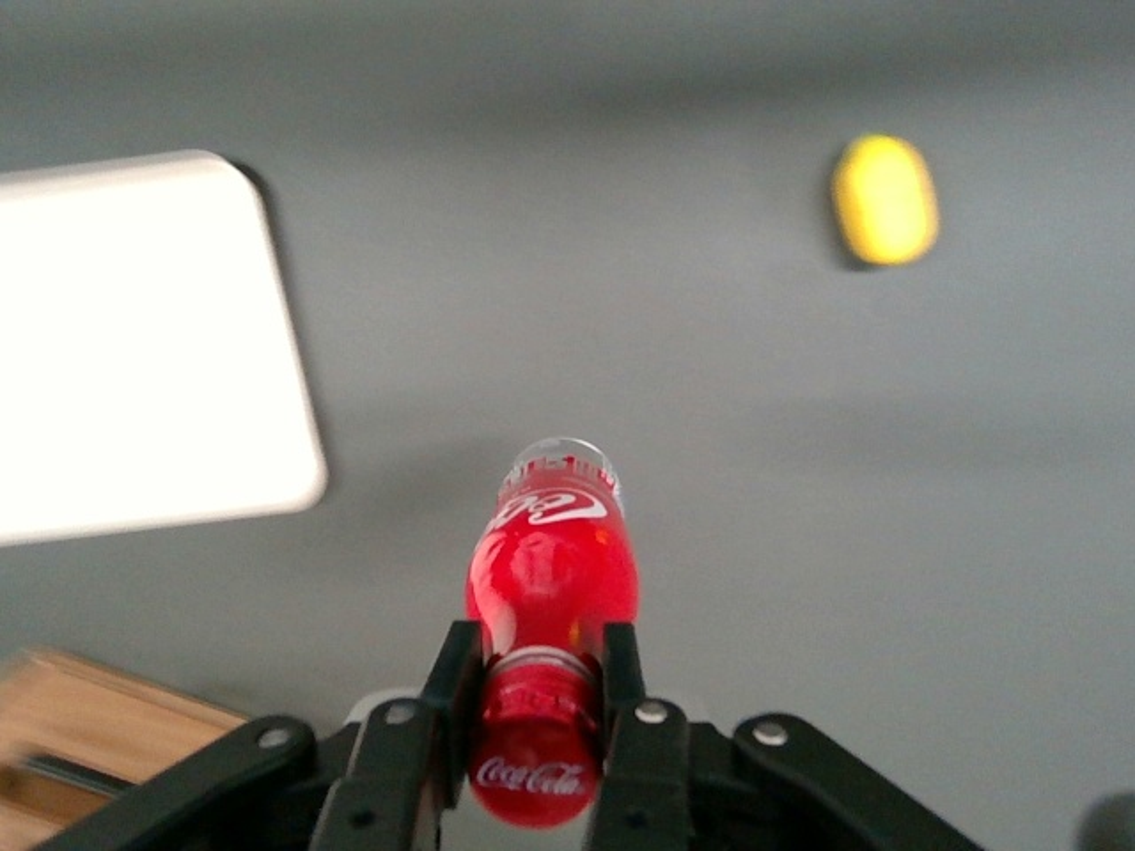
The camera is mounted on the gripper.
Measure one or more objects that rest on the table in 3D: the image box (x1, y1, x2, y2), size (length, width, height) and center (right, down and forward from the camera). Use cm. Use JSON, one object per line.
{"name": "yellow oval object", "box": [832, 135, 938, 266], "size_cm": [9.0, 6.9, 5.0], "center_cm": [21.2, -15.0, 45.9]}

